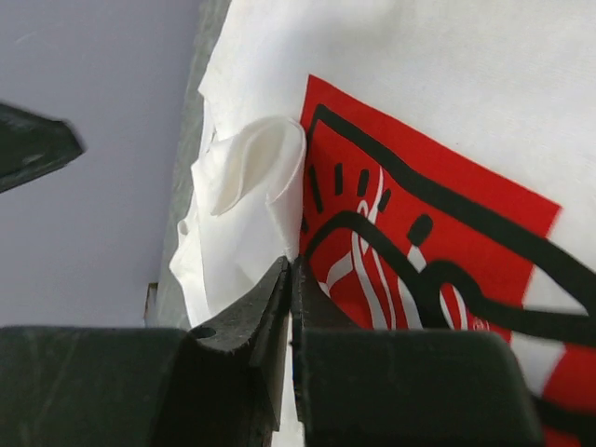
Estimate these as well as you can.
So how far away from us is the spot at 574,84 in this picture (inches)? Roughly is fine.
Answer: About 3 inches.
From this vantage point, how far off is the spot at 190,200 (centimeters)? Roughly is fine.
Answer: That's 41 centimeters.
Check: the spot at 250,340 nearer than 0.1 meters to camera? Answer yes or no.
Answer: Yes
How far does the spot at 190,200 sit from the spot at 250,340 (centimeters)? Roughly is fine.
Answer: I'd say 36 centimeters.
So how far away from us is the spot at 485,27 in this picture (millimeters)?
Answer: 103 millimeters or so.
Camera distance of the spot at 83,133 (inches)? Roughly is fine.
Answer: Maybe 19 inches.
